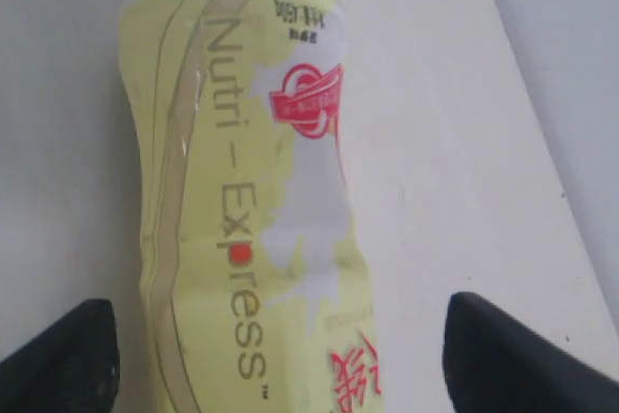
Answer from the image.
From the camera, how far is the yellow bottle at 246,220?
It's about 0.123 meters away.
I need to line up with the yellow bottle at 246,220. How far sideways?
Looks like 0.008 meters to the left.
Is moving up or moving down in the wrist cam view what aims the gripper at the yellow bottle at 246,220?
Up in the wrist-cam view.
